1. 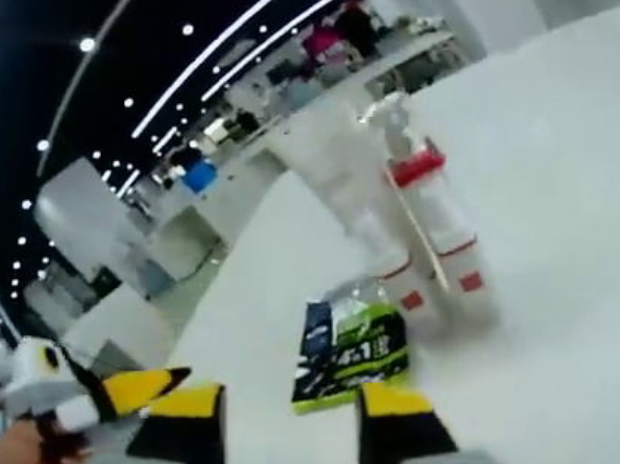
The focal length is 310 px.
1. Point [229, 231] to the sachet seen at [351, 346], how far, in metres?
About 2.79 m
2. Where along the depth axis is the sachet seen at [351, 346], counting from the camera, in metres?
About 0.27 m
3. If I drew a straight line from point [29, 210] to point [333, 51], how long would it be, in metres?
About 5.34 m
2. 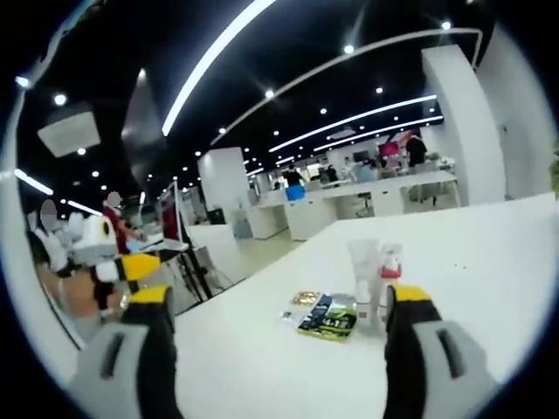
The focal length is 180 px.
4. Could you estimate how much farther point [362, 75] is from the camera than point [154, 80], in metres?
About 0.98 m
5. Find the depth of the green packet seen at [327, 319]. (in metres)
About 0.34 m
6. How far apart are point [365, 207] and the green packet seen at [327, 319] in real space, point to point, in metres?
About 3.91 m
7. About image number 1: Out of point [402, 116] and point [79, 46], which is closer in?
Point [402, 116]
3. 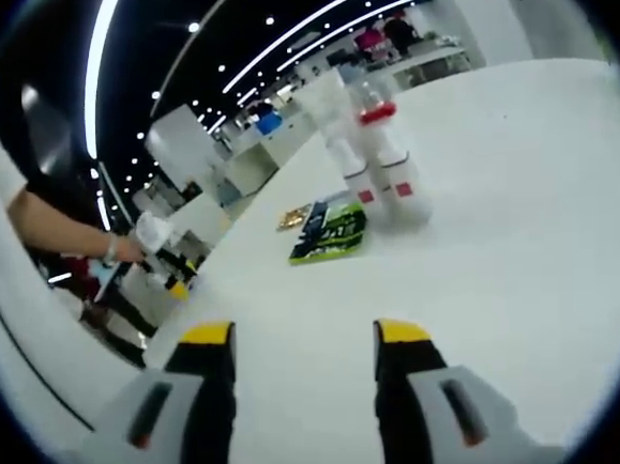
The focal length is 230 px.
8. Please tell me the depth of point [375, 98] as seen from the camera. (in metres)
About 0.19 m
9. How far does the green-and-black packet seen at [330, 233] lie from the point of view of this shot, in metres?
About 0.31 m
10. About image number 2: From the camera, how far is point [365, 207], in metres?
About 3.81 m
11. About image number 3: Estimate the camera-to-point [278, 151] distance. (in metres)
About 2.80 m
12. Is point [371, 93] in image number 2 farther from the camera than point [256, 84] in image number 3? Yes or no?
No
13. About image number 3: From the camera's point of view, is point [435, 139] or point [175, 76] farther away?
Point [175, 76]
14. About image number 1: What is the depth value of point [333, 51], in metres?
About 4.08 m
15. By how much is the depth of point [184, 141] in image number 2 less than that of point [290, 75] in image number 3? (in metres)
0.76 m
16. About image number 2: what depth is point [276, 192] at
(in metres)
About 3.55 m
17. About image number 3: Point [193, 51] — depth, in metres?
About 2.36 m
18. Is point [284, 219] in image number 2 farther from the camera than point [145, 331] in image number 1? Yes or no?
Yes
